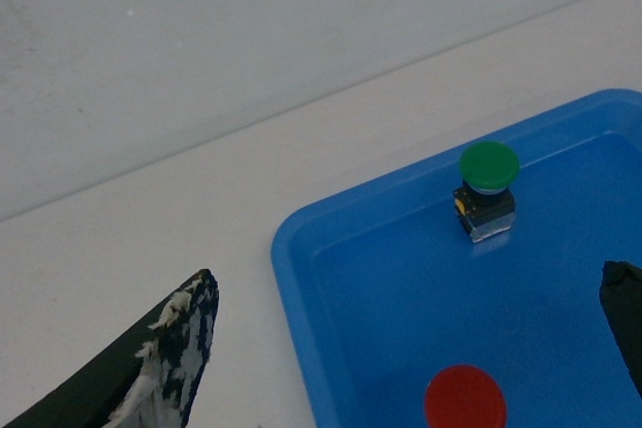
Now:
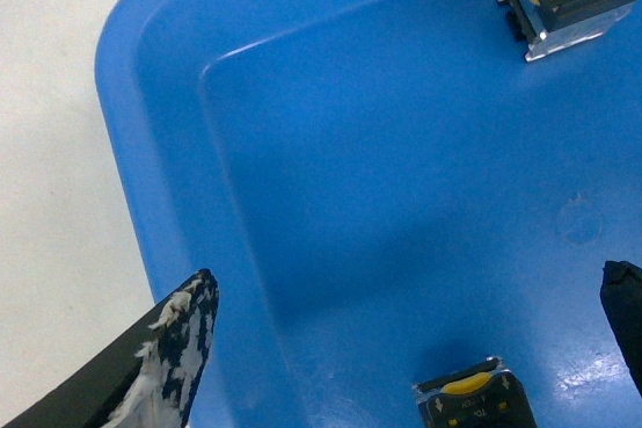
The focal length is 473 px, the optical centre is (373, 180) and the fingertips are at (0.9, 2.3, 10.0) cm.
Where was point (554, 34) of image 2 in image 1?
[480, 227]
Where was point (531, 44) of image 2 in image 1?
[470, 233]
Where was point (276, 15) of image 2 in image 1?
[349, 227]
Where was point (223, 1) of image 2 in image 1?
[326, 222]
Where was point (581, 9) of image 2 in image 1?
[486, 216]
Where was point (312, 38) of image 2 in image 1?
[367, 237]
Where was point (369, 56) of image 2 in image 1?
[395, 244]
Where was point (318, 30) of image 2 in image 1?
[369, 234]
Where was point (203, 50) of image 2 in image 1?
[314, 244]
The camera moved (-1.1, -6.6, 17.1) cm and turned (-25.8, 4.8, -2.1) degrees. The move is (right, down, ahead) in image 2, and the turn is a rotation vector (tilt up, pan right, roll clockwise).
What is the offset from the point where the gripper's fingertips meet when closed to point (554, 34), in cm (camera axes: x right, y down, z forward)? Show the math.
Same point in image 1: (480, 227)
Lens distortion: small
Without the rotation = (480, 227) rotated by (25.8, -4.8, 2.1) degrees = (446, 11)
Parallax in x = 446 − 554 = -108 px
Pixels from centre = 446 − 373 = 73 px
Depth = (focal length × move right − pixels from centre × move ahead) ÷ parallax = (473 × (-1.1) − 73 × 17.1) ÷ (-108) = (-520.3 − 1248.3) ÷ (-108) = -1768.6 ÷ (-108) = 16.4 cm
Right of the camera = (x − centre x) × depth ÷ focal length = (554 − 373) × 16.4 ÷ 473 = 6.3 cm
Down from the camera = (y − centre y) × depth ÷ focal length = (34 − 180) × 16.4 ÷ 473 = -5.1 cm
From the fingertips = (right, down, depth) − fingertips = (6.3, -5.1, 16.4) − (0.9, 2.3, 10.0) = (5.4, -7.4, 6.4) cm
Would closing now pinch that exact spot? no
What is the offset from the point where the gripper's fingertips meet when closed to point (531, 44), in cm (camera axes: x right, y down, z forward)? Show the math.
Same point in image 1: (470, 233)
Lens distortion: small
Without the rotation = (470, 233) rotated by (25.8, -4.8, 2.1) degrees = (435, 17)
Parallax in x = 435 − 531 = -96 px
Pixels from centre = 435 − 373 = 62 px
Depth = (focal length × move right − pixels from centre × move ahead) ÷ parallax = (473 × (-1.1) − 62 × 17.1) ÷ (-96) = (-520.3 − 1060.2) ÷ (-96) = -1580.5 ÷ (-96) = 16.5 cm
Right of the camera = (x − centre x) × depth ÷ focal length = (531 − 373) × 16.5 ÷ 473 = 5.5 cm
Down from the camera = (y − centre y) × depth ÷ focal length = (44 − 180) × 16.5 ÷ 473 = -4.7 cm
From the fingertips = (right, down, depth) − fingertips = (5.5, -4.7, 16.5) − (0.9, 2.3, 10.0) = (4.6, -7.0, 6.5) cm
Would closing now pinch that exact spot? no
